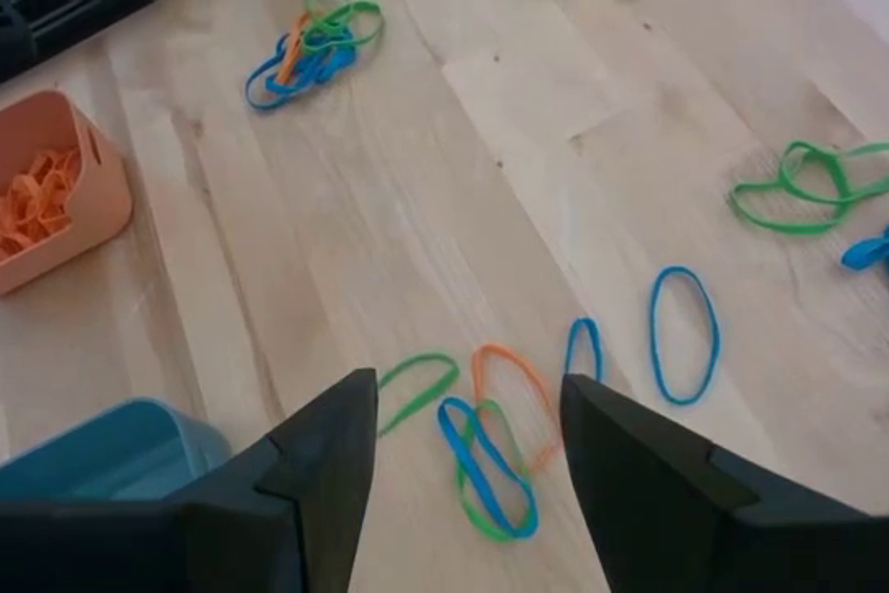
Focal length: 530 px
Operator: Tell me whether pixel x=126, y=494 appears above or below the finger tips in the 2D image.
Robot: Below.
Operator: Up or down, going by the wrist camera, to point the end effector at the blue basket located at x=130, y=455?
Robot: Down.
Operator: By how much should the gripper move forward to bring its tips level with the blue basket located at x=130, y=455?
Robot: 170 mm.
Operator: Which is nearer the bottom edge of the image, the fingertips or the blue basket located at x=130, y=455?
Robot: The blue basket located at x=130, y=455.
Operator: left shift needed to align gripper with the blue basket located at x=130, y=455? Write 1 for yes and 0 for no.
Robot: 1
